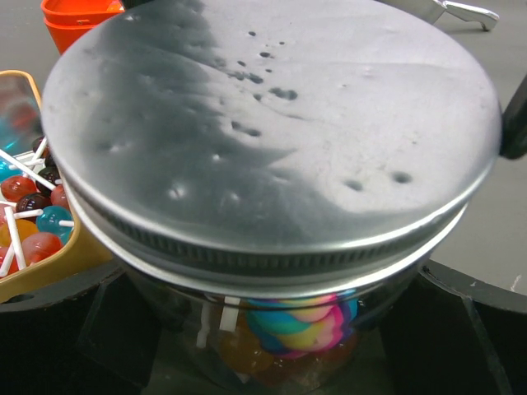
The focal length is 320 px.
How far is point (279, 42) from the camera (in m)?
0.07
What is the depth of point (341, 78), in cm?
6.3
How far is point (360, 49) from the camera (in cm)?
6.9
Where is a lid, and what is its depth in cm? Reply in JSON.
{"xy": [284, 147], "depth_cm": 5.1}
